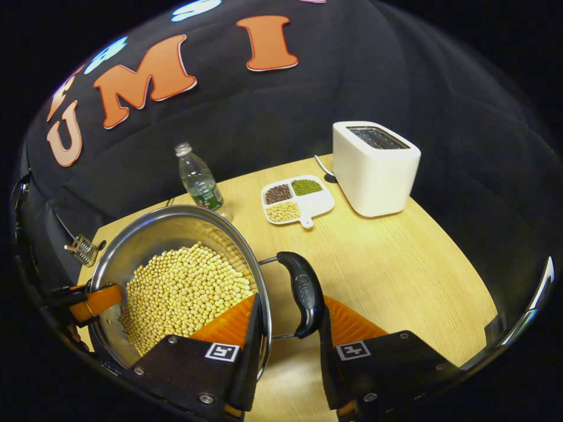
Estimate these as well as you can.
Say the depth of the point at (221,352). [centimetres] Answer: 5.9
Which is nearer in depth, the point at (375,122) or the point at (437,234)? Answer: point at (437,234)
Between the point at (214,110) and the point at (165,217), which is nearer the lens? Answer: point at (165,217)
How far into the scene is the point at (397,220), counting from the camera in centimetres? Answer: 35.3
